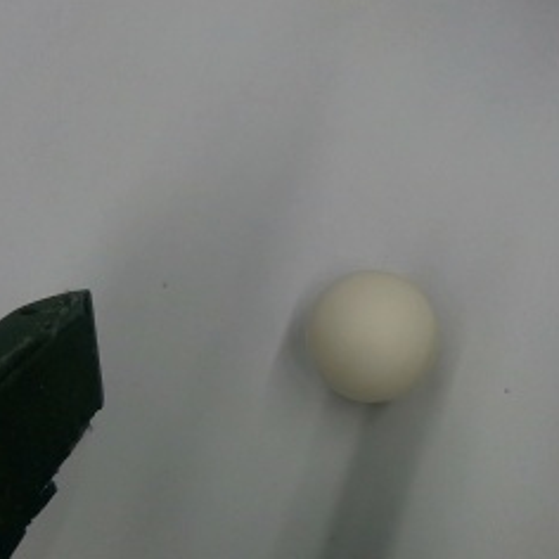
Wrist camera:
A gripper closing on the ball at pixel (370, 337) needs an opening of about 0.040 metres.
